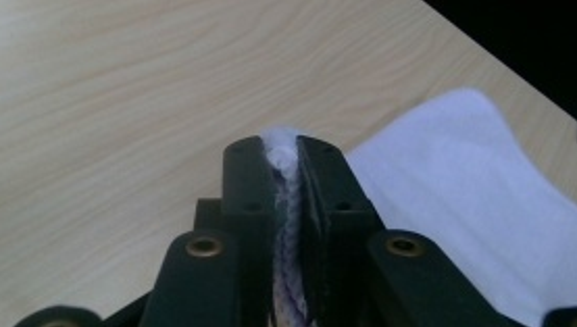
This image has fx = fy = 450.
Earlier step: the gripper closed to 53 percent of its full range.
Prompt: So how far away from us is pixel (7, 165) in this picture? Round it.
Response: Approximately 0.21 m

Prompt: Ranking the spot @ (288, 205) and pixel (267, 34) by distance from the camera, which comes out farther?
Response: Pixel (267, 34)

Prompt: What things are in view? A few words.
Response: Gripper, pale held material, white cloth, wood-grain surface

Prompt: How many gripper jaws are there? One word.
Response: Two

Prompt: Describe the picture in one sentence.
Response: A black gripper holds a whitish piece of material above a light wood-grain surface, with a white cloth lying to the right.

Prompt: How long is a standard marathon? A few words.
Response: About 42.2 kilometres

Prompt: For this image, determine the depth of pixel (257, 9). Round it.
Response: Approximately 0.38 m

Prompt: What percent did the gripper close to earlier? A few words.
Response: 53 percent

Prompt: Pixel (7, 165) and the spot @ (288, 205): distance? Round it.
Response: Approximately 0.18 m

